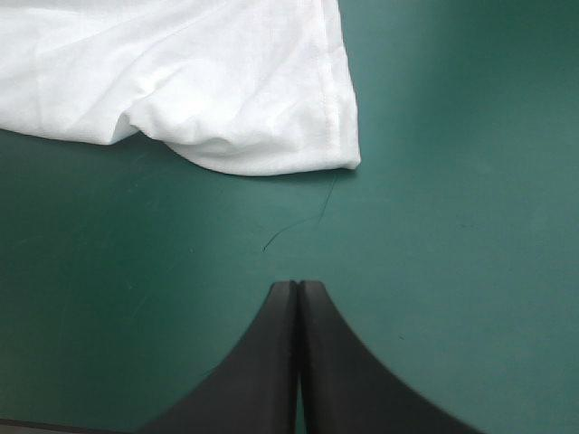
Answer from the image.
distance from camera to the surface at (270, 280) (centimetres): 24.6
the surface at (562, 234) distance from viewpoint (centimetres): 25.2
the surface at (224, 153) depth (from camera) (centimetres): 26.6
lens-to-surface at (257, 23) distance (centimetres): 31.5
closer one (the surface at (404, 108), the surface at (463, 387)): surface at (463, 387)
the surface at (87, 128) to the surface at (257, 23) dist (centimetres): 13.5
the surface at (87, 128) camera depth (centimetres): 27.8
